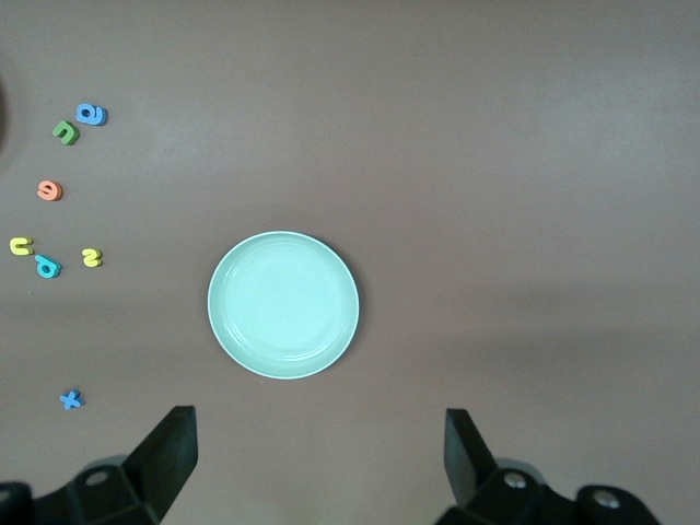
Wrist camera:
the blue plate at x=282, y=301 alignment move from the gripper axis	3.2 inches to the left and 1.5 inches down.
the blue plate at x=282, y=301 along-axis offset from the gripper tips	16.1 inches.
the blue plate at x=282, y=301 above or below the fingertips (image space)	Above.
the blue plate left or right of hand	Left.
